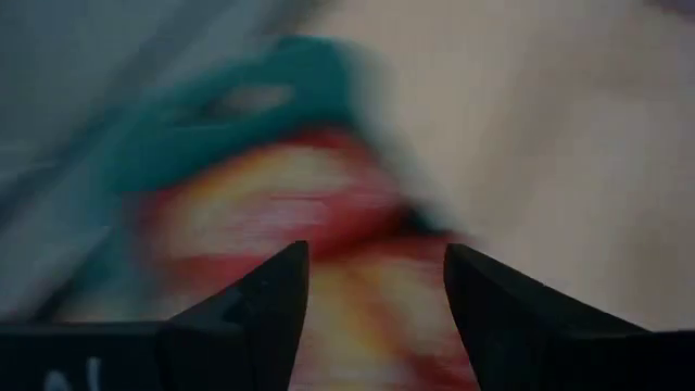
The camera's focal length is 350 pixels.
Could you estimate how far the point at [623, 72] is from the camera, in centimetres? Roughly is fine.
34
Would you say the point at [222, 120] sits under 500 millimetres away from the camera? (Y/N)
Y
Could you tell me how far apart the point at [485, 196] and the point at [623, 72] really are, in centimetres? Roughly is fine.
20
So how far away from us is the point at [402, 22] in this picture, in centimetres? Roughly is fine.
38
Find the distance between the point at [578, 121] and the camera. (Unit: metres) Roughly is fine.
0.32
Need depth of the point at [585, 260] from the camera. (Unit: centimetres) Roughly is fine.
27
